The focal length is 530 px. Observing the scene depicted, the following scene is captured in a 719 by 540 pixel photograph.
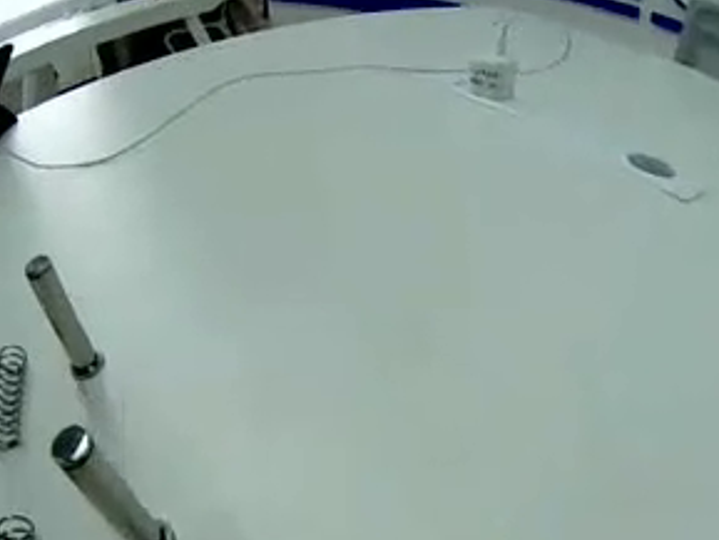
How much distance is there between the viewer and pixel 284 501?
15.5 cm

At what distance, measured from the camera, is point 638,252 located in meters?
0.268

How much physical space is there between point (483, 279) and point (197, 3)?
7.122ft

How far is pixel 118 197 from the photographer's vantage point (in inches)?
13.43

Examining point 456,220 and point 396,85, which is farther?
point 396,85

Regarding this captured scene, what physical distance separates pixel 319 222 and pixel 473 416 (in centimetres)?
15.0

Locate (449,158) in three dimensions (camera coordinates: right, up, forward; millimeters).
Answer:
(60, 80, 358)

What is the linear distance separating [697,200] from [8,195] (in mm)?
554

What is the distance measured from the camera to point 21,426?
0.184 metres

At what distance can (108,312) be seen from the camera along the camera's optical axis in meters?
0.239

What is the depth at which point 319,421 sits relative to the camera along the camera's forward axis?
0.181 m

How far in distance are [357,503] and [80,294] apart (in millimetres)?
190

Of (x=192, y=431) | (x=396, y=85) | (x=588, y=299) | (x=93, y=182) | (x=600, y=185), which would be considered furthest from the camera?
(x=396, y=85)

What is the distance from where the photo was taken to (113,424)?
0.184 meters

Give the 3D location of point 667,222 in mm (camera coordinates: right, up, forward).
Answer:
(195, 41, 298)

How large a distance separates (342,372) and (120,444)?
9.1 cm

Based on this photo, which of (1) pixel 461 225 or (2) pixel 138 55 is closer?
(1) pixel 461 225

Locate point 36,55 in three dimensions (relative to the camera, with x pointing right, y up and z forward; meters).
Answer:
(-1.228, 0.907, 1.630)

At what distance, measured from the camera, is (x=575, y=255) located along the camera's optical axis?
263 mm

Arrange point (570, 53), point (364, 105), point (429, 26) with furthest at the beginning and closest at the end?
1. point (429, 26)
2. point (570, 53)
3. point (364, 105)

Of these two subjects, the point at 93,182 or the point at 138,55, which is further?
the point at 138,55

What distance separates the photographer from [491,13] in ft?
3.240

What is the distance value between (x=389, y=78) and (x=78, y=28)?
185.8cm
